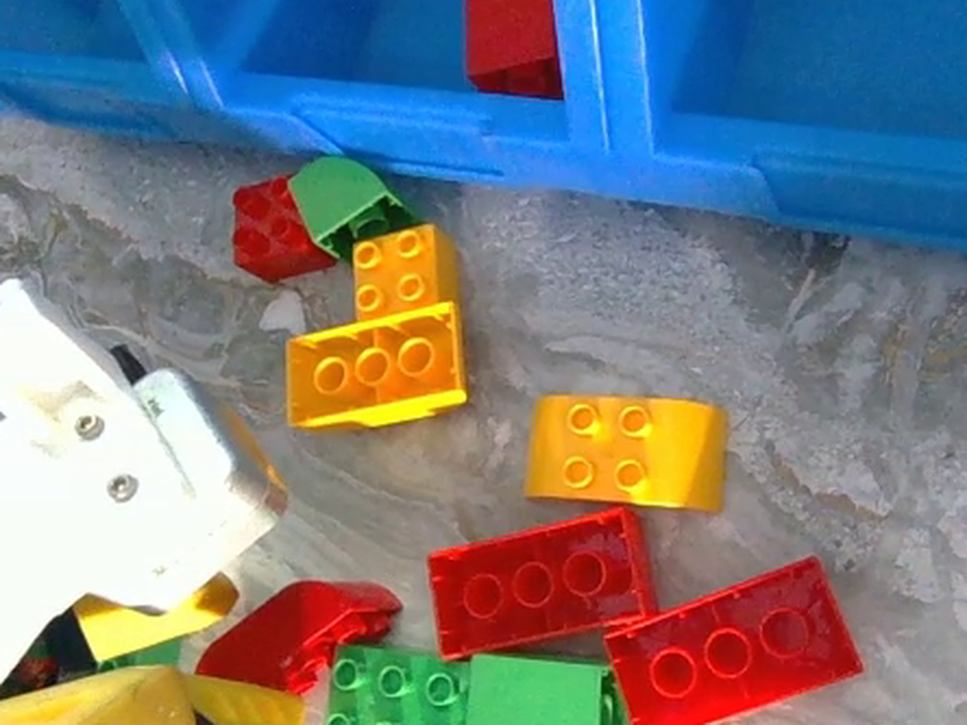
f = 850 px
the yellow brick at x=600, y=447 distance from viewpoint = 0.255m
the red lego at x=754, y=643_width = 0.031m
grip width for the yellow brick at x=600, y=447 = 0.030m
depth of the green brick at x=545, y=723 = 0.228m
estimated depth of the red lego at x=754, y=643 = 0.230m
